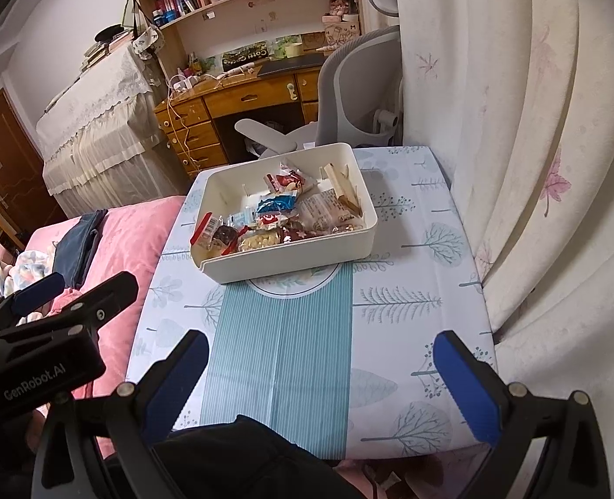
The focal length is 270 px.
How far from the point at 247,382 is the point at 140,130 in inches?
59.66

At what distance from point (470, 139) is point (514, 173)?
6.47 inches

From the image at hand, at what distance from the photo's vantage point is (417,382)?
0.318 m

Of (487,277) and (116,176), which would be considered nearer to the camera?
(487,277)

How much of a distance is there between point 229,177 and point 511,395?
0.594m

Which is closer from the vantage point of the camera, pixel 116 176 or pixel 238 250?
pixel 238 250

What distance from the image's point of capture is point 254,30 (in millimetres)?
1210

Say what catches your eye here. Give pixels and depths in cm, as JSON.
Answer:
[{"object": "blue packet", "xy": [276, 203], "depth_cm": 49.3}, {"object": "white bin", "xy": [366, 202], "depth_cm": 44.2}]

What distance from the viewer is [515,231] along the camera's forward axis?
260 millimetres

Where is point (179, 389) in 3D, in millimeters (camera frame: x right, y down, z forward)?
(-50, 54, 85)

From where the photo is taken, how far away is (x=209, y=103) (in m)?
1.152

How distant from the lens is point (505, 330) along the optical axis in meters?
0.325

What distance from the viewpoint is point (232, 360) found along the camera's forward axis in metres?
0.389

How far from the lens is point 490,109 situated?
240mm

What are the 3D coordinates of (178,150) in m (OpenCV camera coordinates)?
(-0.768, -0.591, 1.388)

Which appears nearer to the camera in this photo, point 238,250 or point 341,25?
point 238,250

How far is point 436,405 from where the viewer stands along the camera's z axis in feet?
0.958

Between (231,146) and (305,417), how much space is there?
1500 mm
